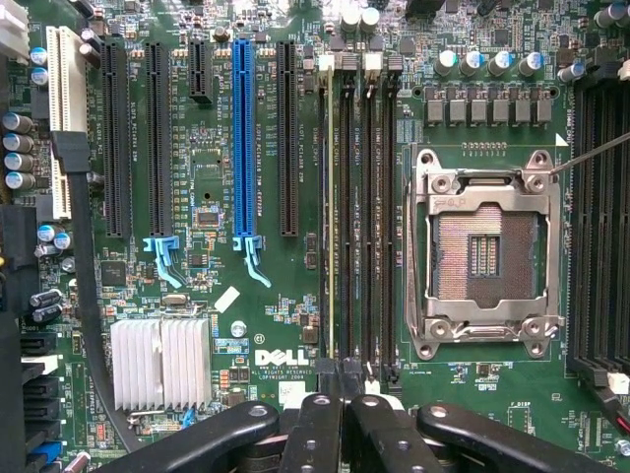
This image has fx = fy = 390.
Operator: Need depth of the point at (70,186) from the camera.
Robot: 16.8 cm.
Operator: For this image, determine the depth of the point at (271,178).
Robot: 18.9 cm.
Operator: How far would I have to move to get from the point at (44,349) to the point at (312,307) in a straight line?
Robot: 13.2 cm.
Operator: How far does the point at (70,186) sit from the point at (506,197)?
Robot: 19.9 cm.
